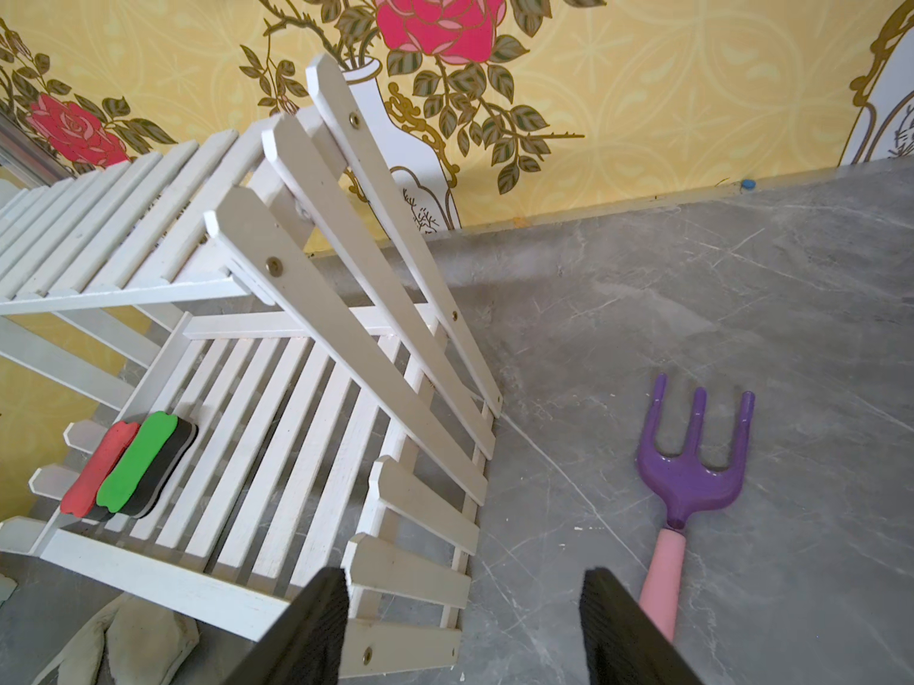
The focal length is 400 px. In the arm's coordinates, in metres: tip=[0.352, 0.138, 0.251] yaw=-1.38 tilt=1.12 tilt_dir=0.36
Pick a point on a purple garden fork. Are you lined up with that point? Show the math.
Purple garden fork: at (689, 472)
Spot straight below the gripper: (570, 647)
Gap right in the image ≈ 0.106 m
Gap up in the image ≈ 0.105 m
Image right, in the arm's axes = (cos(yaw), sin(yaw)) = (cos(-1.38), sin(-1.38)) = (0.190, -0.982)
Image up, in the arm's axes = (-sin(yaw), cos(yaw)) = (0.982, 0.190)
Move = gap right × image right + gap up × image up = 0.106 × (0.190, -0.982) + 0.105 × (0.982, 0.190) = (0.123, -0.084) m
Goal = tip + move = (0.352, 0.138) + (0.123, -0.084) = (0.475, 0.054) m
Length of the move = √(0.123² + (-0.084)²) = 0.149 m
Lined up (within 0.02 m)? 0.149 ≥ 0.02, so no
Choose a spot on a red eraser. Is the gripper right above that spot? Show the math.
Red eraser: at (96, 460)
Spot straight below the gripper: (570, 647)
Gap right in the image ≈ -0.330 m
Gap up in the image ≈ 0.109 m
Image right, in the arm's axes = (cos(yaw), sin(yaw)) = (cos(-1.38), sin(-1.38)) = (0.190, -0.982)
Image up, in the arm's axes = (-sin(yaw), cos(yaw)) = (0.982, 0.190)
Move = gap right × image right + gap up × image up = -0.330 × (0.190, -0.982) + 0.109 × (0.982, 0.190) = (0.044, 0.345) m
Goal = tip + move = (0.352, 0.138) + (0.044, 0.345) = (0.396, 0.483) m
Length of the move = √(0.044² + 0.345²) = 0.348 m
Lined up (within 0.02 m)? 0.348 ≥ 0.02, so no
